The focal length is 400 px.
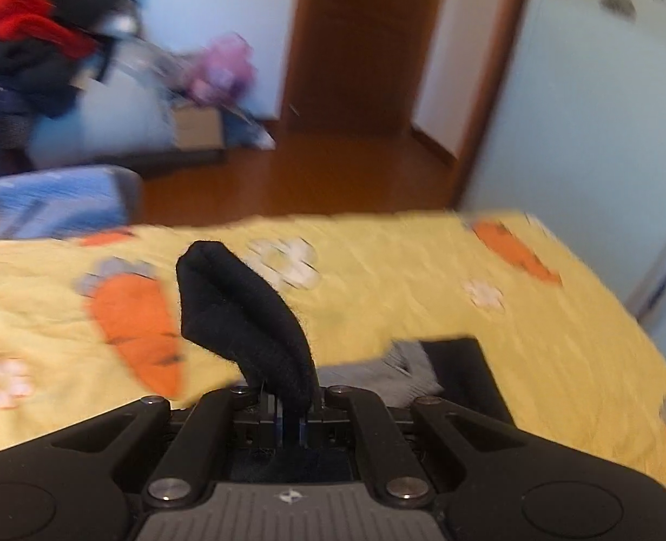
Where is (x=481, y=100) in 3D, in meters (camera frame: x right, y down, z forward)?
(0.536, -0.591, 1.273)

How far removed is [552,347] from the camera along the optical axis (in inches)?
18.93

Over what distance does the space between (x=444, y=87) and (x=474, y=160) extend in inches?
44.81

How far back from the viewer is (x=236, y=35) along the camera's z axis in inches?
62.62

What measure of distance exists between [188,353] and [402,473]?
338 millimetres

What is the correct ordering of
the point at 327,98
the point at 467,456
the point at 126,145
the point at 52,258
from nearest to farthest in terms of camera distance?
the point at 467,456 → the point at 52,258 → the point at 126,145 → the point at 327,98

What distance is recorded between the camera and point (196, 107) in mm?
1622

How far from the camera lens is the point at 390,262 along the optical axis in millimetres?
537

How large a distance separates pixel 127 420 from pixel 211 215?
1545 millimetres

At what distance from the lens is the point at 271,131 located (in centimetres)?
221.8

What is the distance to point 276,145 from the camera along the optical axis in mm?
2120

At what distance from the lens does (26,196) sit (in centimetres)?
50.5

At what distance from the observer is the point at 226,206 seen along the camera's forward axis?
1605mm

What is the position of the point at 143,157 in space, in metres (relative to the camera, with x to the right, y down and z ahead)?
(-0.766, -0.466, 1.479)

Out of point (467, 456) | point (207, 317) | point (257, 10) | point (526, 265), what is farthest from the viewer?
point (257, 10)

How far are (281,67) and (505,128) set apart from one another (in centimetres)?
132.9

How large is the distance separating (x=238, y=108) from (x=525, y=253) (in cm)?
178.4

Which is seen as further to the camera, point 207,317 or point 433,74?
point 433,74

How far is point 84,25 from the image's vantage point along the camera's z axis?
3.510 ft

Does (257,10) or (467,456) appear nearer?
(467,456)

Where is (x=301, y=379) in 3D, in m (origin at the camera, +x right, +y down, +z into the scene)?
(-0.008, 0.031, 0.111)

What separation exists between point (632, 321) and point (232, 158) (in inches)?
71.09

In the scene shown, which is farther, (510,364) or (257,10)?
(257,10)
